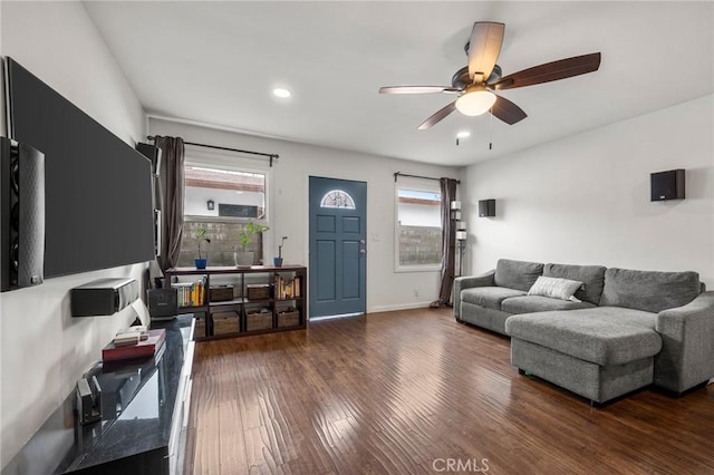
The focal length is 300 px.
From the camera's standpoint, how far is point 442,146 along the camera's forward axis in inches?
170

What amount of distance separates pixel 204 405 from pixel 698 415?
3.37 metres

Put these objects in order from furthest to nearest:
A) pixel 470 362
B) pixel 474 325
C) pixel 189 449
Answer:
pixel 474 325 → pixel 470 362 → pixel 189 449

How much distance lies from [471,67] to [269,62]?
150 cm

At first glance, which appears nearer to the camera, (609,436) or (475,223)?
(609,436)

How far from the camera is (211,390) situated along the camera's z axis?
2281mm

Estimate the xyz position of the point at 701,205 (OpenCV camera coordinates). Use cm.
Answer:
(329, -30, 282)

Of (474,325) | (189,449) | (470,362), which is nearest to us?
(189,449)

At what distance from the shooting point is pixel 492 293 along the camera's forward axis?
3.84 meters

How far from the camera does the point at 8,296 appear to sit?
3.15 ft

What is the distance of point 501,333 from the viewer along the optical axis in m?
3.67

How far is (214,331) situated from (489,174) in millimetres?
4731

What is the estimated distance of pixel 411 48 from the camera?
2.12 metres

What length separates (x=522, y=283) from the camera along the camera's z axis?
4055 mm

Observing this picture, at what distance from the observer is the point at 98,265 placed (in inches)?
54.5

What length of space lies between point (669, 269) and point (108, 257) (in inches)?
184

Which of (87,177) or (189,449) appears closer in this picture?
(87,177)

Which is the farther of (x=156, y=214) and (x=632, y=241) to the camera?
(x=632, y=241)

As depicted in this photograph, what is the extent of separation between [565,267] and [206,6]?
436 cm

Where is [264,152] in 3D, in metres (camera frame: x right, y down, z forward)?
(-1.25, -1.16, 4.03)

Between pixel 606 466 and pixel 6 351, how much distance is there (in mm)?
2626

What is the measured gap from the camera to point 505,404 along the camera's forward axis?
2127mm

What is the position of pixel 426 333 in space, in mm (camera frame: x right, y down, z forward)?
(877, 1214, 3721)
